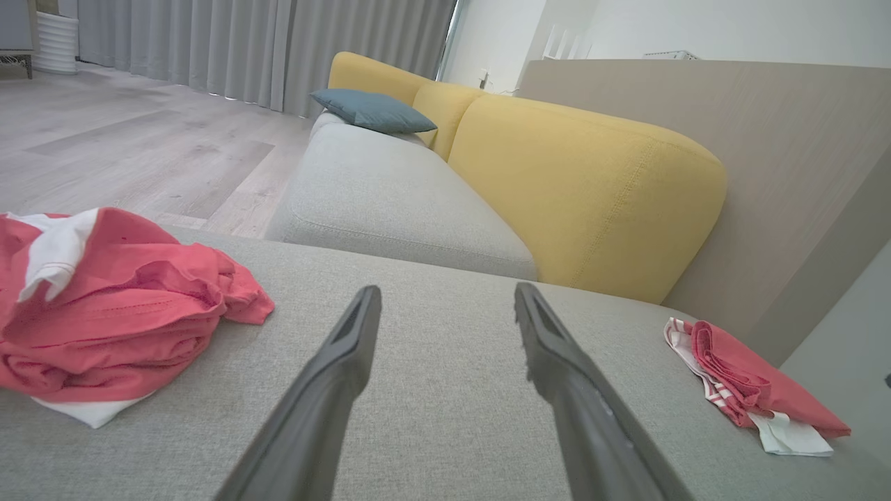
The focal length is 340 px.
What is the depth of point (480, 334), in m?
0.356
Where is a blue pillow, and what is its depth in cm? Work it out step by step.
Location: (372, 111)
Edges: (310, 94), (436, 127)
Apparent size = √((436 − 310)² + (127 − 94)²) = 130 px
Real size ≈ 65.8 cm
Depth = focal length × real size / apparent size = 340 × 65.8 / 130 = 172.1 cm
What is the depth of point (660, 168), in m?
0.645
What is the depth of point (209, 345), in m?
0.247
